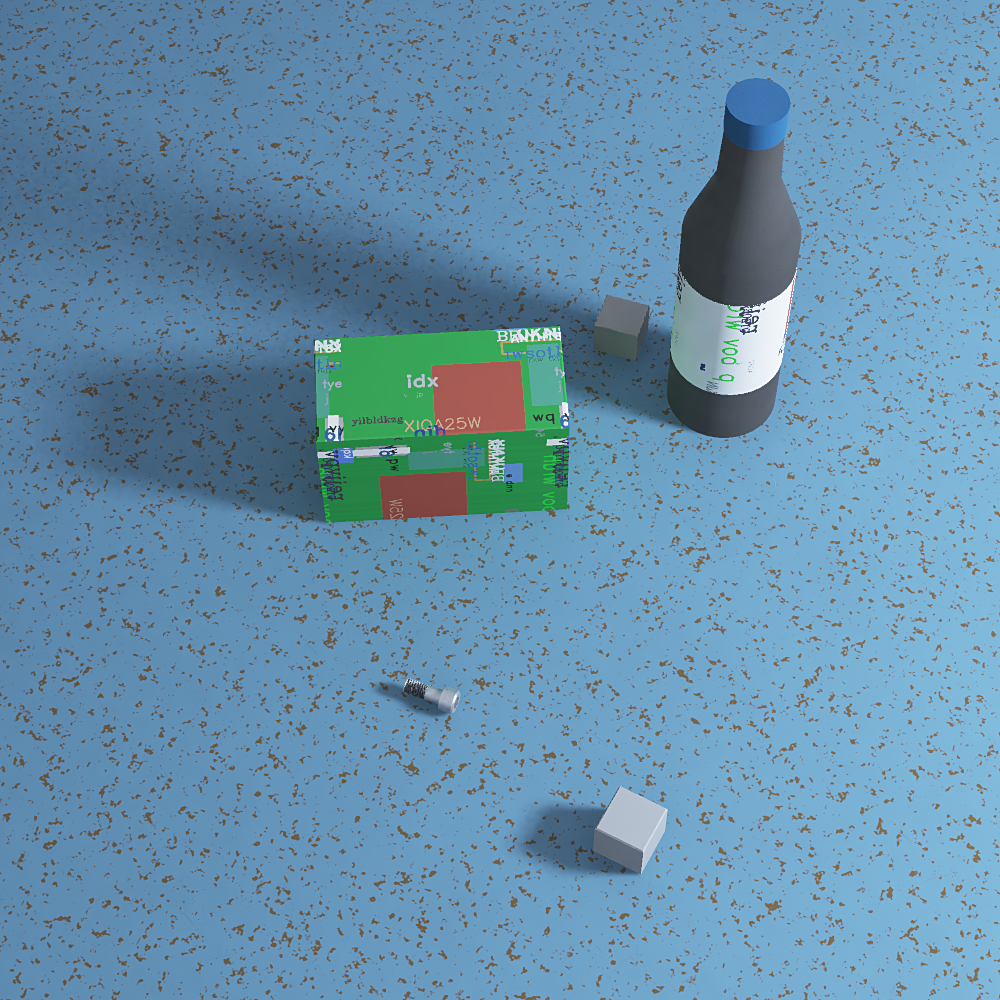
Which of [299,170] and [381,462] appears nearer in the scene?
[381,462]

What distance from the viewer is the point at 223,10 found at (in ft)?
4.659

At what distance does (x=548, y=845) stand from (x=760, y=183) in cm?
33.5

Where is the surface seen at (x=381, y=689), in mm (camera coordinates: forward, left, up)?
(1154, 60, -96)

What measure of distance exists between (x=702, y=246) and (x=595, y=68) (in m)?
0.304

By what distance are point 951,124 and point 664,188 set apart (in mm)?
181

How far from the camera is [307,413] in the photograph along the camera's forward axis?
124.9 cm

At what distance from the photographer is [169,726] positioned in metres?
1.143

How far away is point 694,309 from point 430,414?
145 mm

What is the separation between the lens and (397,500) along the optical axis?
3.922 feet

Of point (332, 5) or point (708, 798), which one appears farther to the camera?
point (332, 5)

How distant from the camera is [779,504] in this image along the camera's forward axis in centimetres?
121.5

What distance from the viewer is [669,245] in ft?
4.309

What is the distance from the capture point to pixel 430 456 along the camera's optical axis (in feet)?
3.817

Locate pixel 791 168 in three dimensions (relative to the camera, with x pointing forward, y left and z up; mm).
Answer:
(1345, -172, 196)

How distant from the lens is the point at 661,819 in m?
1.086
